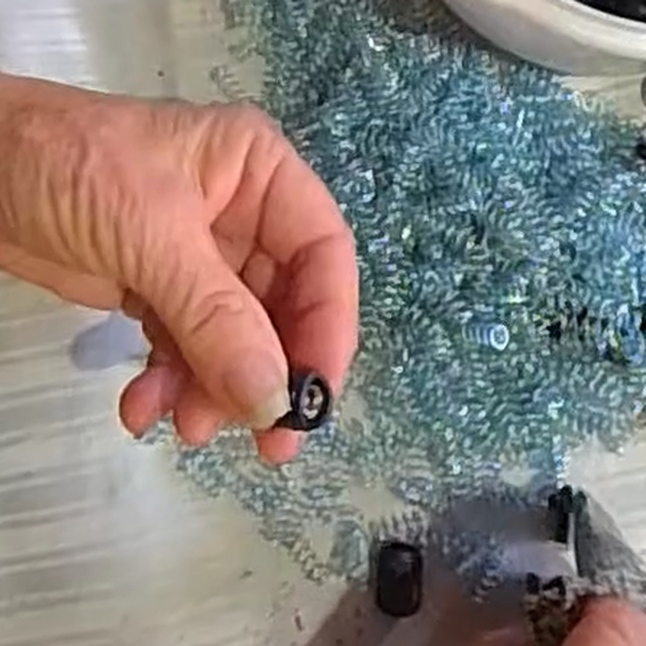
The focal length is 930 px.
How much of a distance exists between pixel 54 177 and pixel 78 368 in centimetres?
9.7

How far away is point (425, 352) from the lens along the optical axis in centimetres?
30.7

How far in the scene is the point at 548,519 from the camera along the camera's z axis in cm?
31.8

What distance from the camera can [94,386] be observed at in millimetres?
304

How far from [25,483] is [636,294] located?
0.203 m

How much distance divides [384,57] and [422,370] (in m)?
0.102

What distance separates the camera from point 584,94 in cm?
31.4

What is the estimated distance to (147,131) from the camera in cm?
23.5

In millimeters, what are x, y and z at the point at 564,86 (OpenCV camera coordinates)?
(82, -81, 310)

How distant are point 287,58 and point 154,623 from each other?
18.6cm

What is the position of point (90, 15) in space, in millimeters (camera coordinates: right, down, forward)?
(-81, -107, 310)

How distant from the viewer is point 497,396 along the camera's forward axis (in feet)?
1.019

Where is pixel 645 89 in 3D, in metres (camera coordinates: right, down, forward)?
(0.113, -0.082, 0.318)

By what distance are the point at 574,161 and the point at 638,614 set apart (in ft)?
0.442

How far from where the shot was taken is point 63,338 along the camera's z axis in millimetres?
303

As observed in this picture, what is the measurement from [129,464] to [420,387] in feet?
0.317

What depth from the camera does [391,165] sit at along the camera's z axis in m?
0.294

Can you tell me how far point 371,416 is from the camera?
1.032 ft
